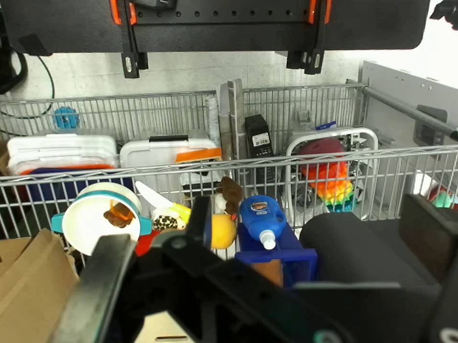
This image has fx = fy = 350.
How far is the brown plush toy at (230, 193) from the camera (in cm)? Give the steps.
Actual size ≈ 5.6 cm
Edges: (222, 210), (236, 182)
Apparent size = √((236 − 222)² + (210 − 182)²) = 31 px
Distance = focal length × actual size ÷ apparent size = 350 × 5.6 ÷ 31 = 63.2 cm
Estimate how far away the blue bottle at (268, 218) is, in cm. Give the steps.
Actual size ≈ 7.0 cm
Edges: (247, 230), (281, 211)
Apparent size = √((281 − 247)² + (230 − 211)²) = 39 px
Distance = focal length × actual size ÷ apparent size = 350 × 7.0 ÷ 39 = 62.8 cm
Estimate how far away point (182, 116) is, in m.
1.230
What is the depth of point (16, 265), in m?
0.549
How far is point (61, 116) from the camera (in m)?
1.194
